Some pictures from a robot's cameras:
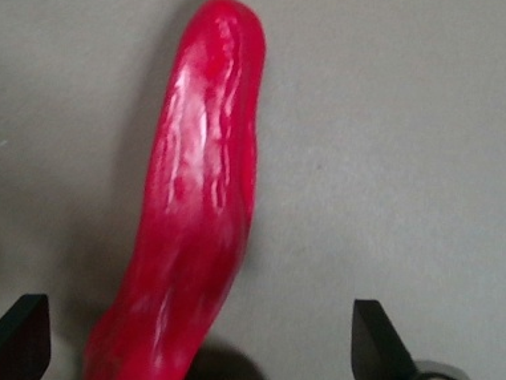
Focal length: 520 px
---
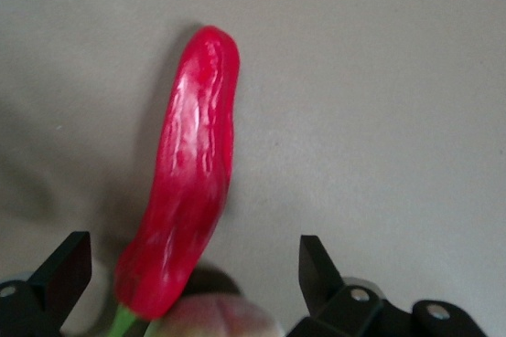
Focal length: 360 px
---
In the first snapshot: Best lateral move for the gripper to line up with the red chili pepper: left.
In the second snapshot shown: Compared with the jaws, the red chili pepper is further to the left in the image.
